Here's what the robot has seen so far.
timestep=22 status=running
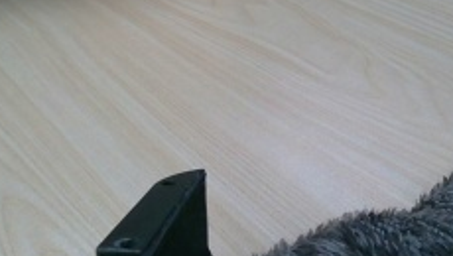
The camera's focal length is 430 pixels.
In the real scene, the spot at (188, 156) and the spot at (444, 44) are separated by 15.2 cm, point to point.
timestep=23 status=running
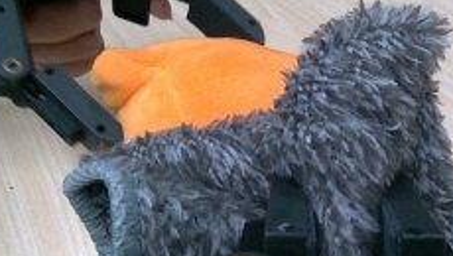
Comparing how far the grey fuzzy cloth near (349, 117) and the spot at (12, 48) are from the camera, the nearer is the grey fuzzy cloth near (349, 117).
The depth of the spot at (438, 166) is 8.6 cm.
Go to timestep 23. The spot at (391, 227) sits 7.1 cm from the camera.
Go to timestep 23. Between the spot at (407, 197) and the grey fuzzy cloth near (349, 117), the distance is 1.9 cm.
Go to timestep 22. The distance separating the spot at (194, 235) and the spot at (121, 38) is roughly 22.8 cm.
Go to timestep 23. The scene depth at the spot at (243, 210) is 8.9 cm.
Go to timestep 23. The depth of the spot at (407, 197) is 7.7 cm.
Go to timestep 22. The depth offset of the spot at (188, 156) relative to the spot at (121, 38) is -8.9 cm.
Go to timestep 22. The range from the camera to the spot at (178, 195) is 8.8 cm.
